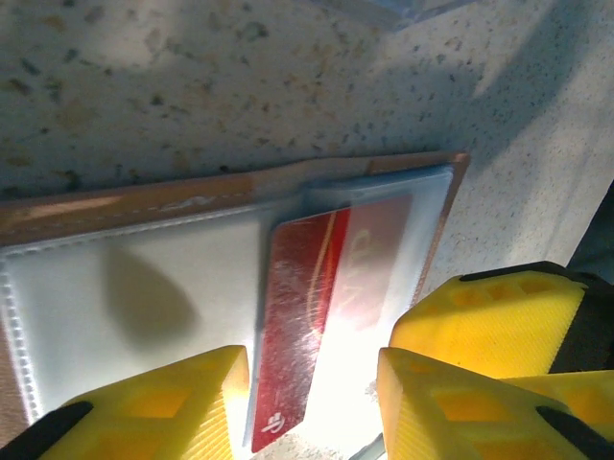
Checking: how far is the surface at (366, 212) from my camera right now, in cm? Roughly 10.6 cm.
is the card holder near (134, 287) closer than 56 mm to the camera No.
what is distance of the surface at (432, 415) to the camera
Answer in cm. It's about 6.0 cm away.
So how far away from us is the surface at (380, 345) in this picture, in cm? The camera is 15.8 cm from the surface at (380, 345).
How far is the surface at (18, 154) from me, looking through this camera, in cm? Close to 5.7 cm.
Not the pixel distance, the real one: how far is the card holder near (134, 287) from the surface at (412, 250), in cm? Close to 9.4 cm.
